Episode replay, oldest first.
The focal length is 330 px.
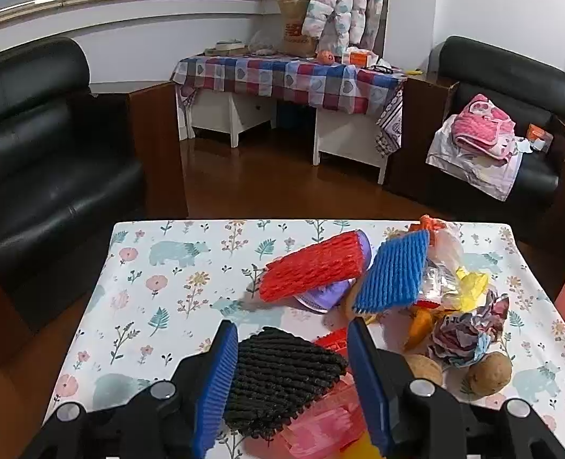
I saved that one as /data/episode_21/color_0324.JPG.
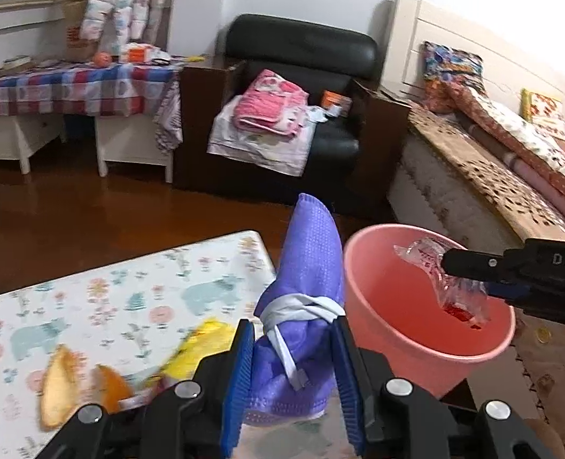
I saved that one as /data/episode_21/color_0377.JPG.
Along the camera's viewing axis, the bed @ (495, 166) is 903 millimetres out.
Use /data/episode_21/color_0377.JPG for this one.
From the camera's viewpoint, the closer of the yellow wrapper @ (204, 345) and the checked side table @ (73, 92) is the yellow wrapper.
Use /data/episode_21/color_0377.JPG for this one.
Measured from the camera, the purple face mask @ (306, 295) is 126 millimetres away.
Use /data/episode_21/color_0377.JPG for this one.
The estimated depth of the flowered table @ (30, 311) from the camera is 251 millimetres.
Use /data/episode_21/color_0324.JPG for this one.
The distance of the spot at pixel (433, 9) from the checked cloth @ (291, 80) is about 965 millimetres.
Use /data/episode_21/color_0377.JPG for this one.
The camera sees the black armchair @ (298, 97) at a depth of 1361 millimetres.
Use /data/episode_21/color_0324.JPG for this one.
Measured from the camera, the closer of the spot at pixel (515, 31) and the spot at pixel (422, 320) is the spot at pixel (422, 320).
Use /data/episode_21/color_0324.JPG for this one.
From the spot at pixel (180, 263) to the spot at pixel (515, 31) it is 2057 millimetres.
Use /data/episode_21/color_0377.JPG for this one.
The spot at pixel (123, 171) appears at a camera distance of 1495 millimetres.
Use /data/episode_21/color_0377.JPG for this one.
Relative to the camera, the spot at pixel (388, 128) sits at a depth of 1222 millimetres.
